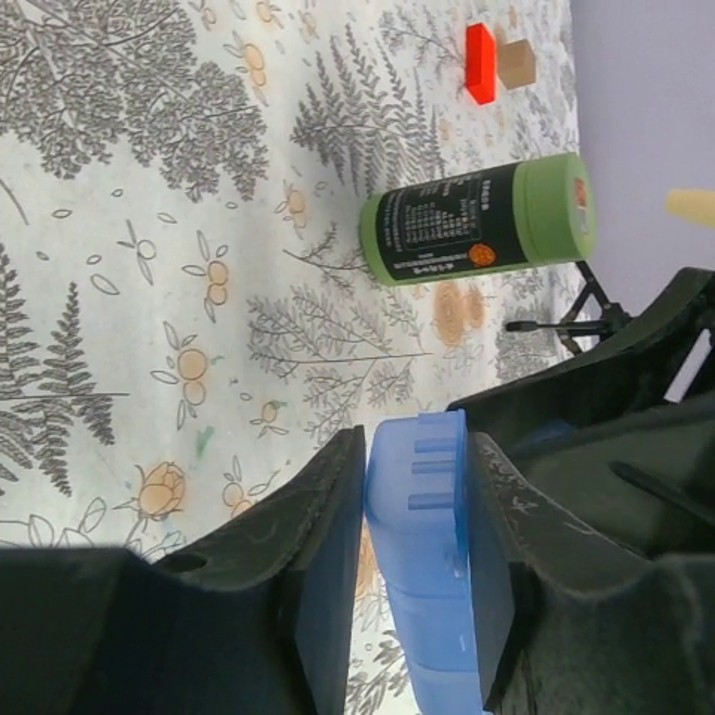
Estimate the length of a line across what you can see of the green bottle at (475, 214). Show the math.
Actual size ≈ 4.7 cm
Opposite edges: (470, 173), (484, 273)
Size in the image = √((484 - 470)² + (273 - 173)²) = 101 px
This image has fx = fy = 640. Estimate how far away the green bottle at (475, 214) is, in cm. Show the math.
Distance = focal length × actual size / size in the image = 640 × 4.7 / 101 = 29.8 cm
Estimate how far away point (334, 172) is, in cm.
30.8
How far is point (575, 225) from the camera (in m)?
0.285
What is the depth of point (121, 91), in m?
0.206
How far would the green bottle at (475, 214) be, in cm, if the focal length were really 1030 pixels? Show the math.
Distance = focal length × actual size / size in the image = 1030 × 4.7 / 101 = 47.9 cm
